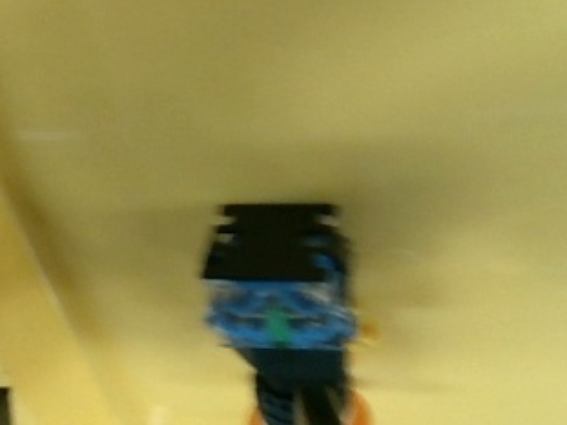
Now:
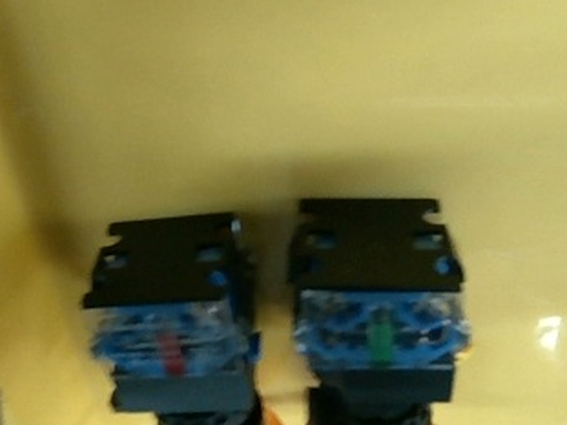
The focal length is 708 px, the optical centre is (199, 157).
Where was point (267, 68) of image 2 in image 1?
[172, 98]
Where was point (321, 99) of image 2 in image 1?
[221, 122]
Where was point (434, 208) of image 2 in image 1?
[330, 211]
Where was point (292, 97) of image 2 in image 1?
[198, 121]
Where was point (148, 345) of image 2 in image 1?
moved
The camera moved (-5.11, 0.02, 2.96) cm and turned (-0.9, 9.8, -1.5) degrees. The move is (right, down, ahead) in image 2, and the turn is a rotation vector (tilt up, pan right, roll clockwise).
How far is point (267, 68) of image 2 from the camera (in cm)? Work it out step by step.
Same point in image 1: (172, 98)
Lens distortion: small
Without the rotation = (172, 98) rotated by (0.9, -9.8, 1.5) degrees = (50, 83)
Disparity in x = 50 - 267 = -217 px
Pixels from centre = 50 - 199 = -149 px
Depth = (focal length * move right - pixels from centre * move ahead) / disparity = (708 * (-5.11) - (-149) * 2.96) / (-217) = (-3617.88 - (-441.04)) / (-217) = -3176.84 / (-217) = 14.6 cm
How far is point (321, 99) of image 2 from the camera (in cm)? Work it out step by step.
Same point in image 1: (221, 122)
Lens distortion: small
Without the rotation = (221, 122) rotated by (0.9, -9.8, 1.5) degrees = (100, 109)
Disparity in x = 100 - 321 = -221 px
Pixels from centre = 100 - 199 = -99 px
Depth = (focal length * move right - pixels from centre * move ahead) / disparity = (708 * (-5.11) - (-99) * 2.96) / (-221) = (-3617.88 - (-293.04)) / (-221) = -3324.84 / (-221) = 15.0 cm
